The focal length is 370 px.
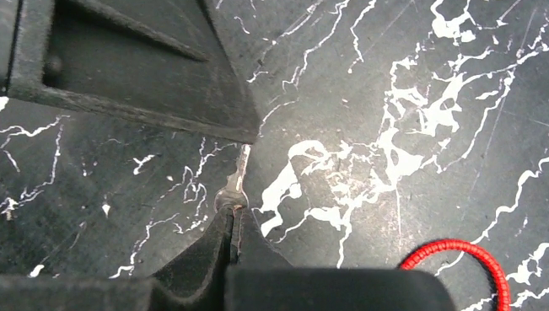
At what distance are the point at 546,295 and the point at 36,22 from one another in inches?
10.14

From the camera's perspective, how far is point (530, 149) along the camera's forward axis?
212mm

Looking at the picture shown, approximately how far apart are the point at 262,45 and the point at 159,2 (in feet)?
0.408

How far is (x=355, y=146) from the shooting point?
0.213 m

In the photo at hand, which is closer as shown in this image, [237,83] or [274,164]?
[237,83]

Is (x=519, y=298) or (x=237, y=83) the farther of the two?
(x=519, y=298)

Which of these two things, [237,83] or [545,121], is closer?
[237,83]

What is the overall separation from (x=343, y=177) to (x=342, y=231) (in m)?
0.031

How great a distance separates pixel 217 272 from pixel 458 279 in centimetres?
17.6

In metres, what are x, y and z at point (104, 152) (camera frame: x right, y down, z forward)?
(-0.103, -0.002, 0.216)

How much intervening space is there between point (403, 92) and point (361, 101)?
0.025 meters

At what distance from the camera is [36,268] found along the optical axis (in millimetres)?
209

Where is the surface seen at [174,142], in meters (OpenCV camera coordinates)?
(-0.060, -0.007, 0.215)

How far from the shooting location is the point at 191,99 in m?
0.113

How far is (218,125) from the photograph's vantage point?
12.2 cm

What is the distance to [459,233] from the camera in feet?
0.680

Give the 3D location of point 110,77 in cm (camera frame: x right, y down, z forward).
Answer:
(-4.4, -2.1, 9.5)

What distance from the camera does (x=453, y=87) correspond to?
21.6 centimetres

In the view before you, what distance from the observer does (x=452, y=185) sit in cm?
21.0

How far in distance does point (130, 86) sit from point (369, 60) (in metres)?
0.157

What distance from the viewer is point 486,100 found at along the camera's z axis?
0.706 feet
